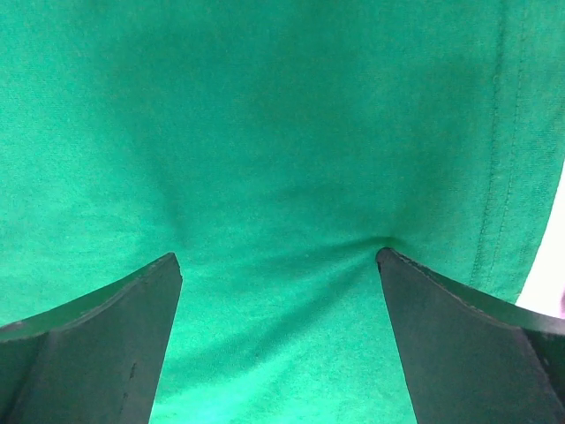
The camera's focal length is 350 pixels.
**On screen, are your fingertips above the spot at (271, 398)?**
yes

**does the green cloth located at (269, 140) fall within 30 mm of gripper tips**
no

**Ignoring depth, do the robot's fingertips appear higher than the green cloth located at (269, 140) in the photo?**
no

